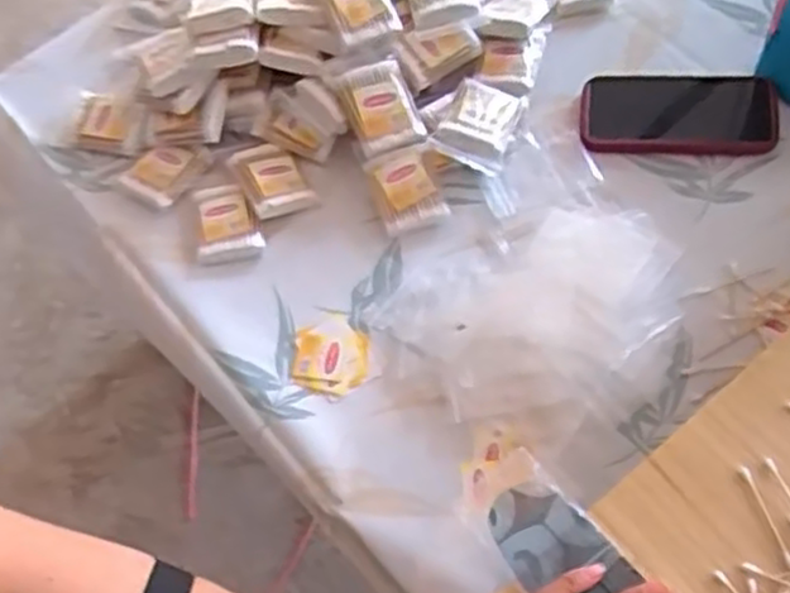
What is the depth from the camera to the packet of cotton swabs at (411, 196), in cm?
74.5
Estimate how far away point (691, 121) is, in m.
0.764
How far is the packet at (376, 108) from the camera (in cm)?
74.4
